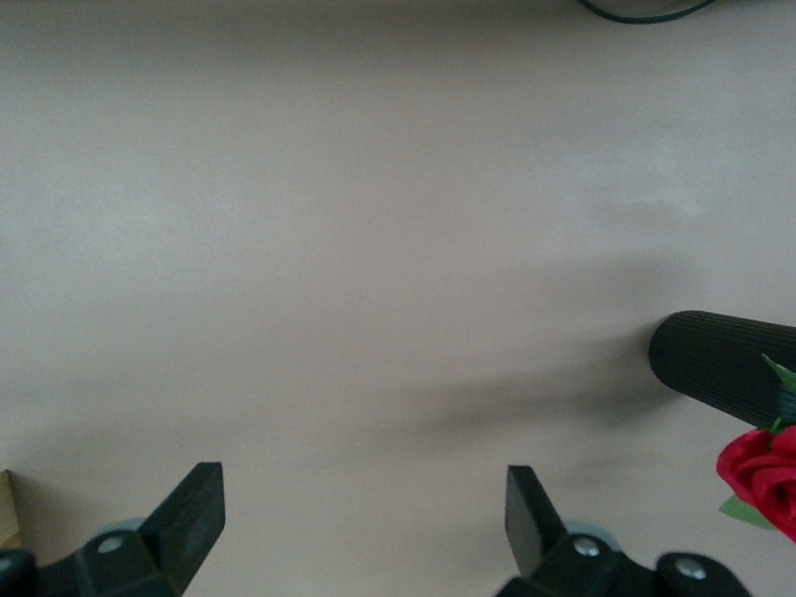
- If you want to line up with the black cylinder, is it a left or a right move? Tell me briefly.
- right
- Could you estimate how far the black cylinder is from the camera? Tell me briefly.
- Maybe 463 millimeters.
